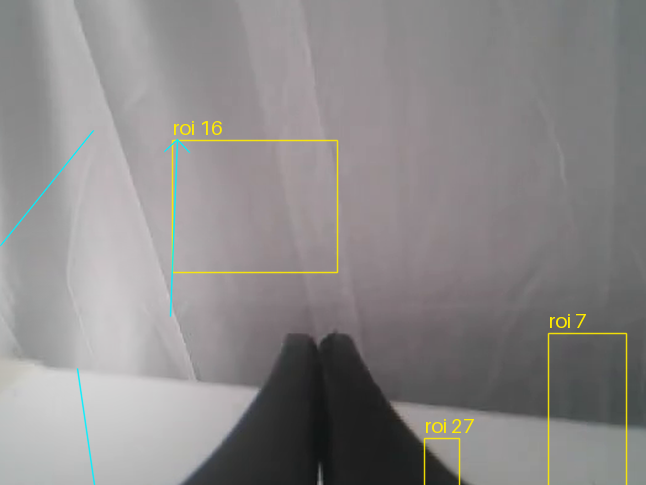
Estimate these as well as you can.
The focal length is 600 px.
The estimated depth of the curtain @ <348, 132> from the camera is 592 millimeters.
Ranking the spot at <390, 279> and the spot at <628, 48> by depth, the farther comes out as the spot at <390, 279>.
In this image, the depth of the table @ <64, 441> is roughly 675 millimeters.
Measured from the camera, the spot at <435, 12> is 521 millimeters away.
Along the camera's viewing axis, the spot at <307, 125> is 603 millimeters out.
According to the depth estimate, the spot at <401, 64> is 548 millimeters from the camera.
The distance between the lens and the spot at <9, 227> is 823 millimeters.
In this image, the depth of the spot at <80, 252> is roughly 807 millimeters.
